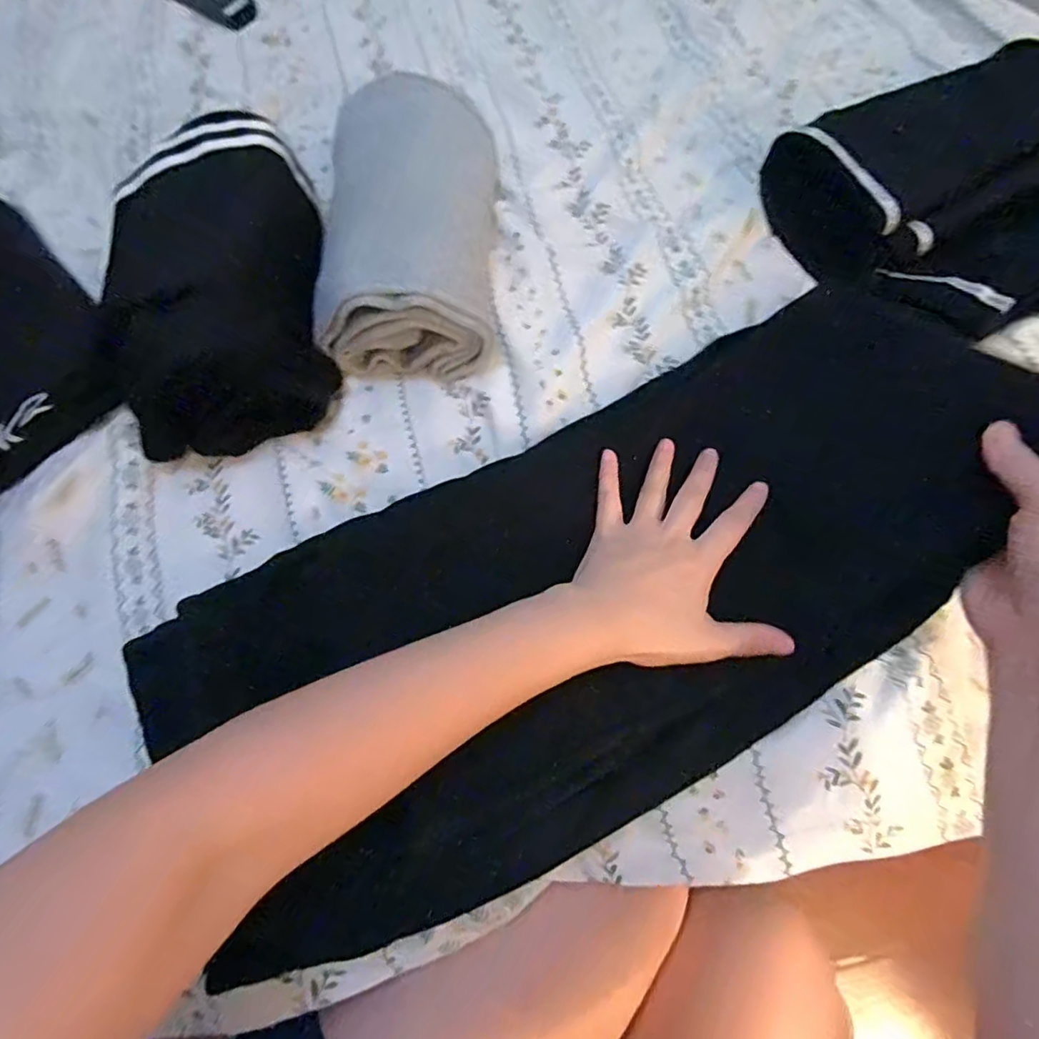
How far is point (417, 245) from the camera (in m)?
0.42
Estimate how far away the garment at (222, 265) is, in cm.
43.1
